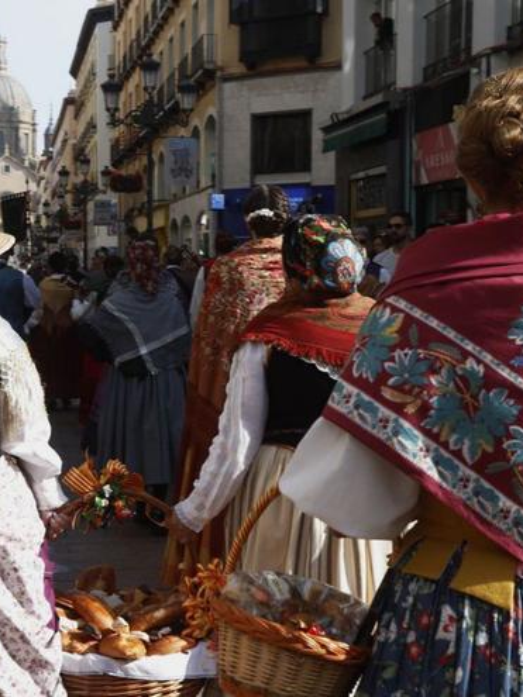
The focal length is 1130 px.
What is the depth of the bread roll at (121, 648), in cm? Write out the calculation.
Opposite edges: (96, 646), (147, 648)
Physical span ≈ 15.7 cm
Span in the image = √((147 - 96)² + (648 - 646)²) = 51 px
Depth = focal length · physical span / span in the image = 1130 · 15.7 / 51 = 347.9 cm
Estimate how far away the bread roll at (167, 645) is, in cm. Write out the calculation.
Opposite edges: (148, 646), (193, 643)
Physical span ≈ 14.1 cm
Span in the image = √((193 - 148)² + (646 - 643)²) = 45 px
Depth = focal length · physical span / span in the image = 1130 · 14.1 / 45 = 354.1 cm
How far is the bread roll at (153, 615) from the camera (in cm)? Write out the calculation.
Opposite edges: (130, 628), (183, 606)
Physical span ≈ 19.2 cm
Span in the image = √((183 - 130)² + (628 - 606)²) = 57 px
Depth = focal length · physical span / span in the image = 1130 · 19.2 / 57 = 380.6 cm
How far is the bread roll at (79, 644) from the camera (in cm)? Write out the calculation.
Opposite edges: (61, 642), (98, 642)
Physical span ≈ 11.7 cm
Span in the image = 98 - 61 = 37 px
Depth = focal length · physical span / span in the image = 1130 · 11.7 / 37 = 357.3 cm
